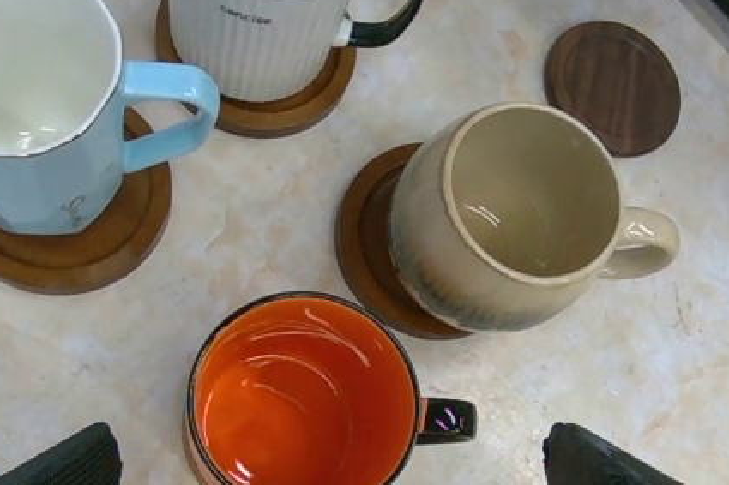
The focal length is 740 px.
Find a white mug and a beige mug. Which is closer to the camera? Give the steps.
White mug: at (7, 81), depth ~ 32.4 cm
Beige mug: at (513, 223), depth ~ 37.8 cm
Comparison: 32.4 < 37.8
Closer: white mug
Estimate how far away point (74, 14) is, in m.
0.280
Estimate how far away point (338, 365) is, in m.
0.333
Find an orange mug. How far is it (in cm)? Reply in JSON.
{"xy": [311, 415], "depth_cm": 35.8}
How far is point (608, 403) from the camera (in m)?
0.410
